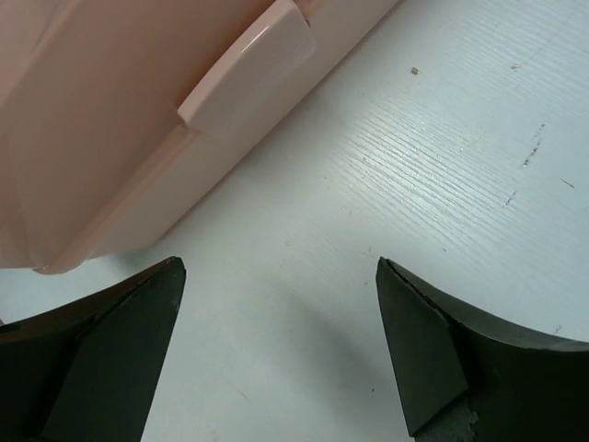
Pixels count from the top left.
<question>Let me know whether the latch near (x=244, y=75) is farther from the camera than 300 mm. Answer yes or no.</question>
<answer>No.</answer>
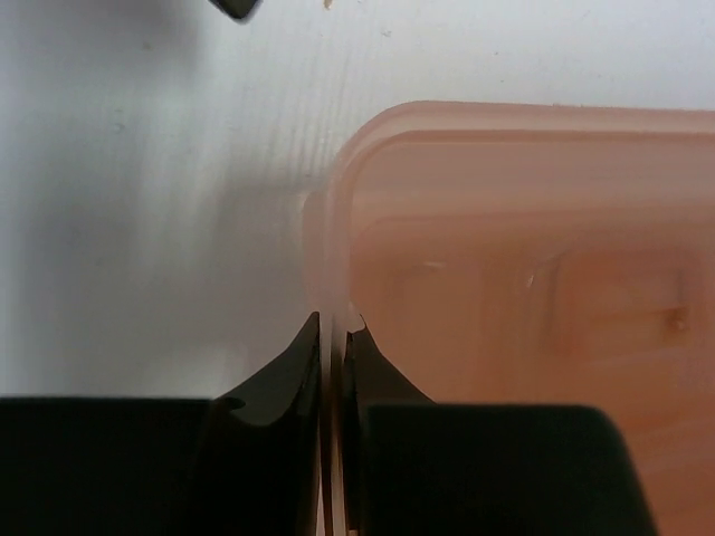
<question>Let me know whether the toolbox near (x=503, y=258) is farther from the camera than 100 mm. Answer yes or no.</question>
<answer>Yes.</answer>
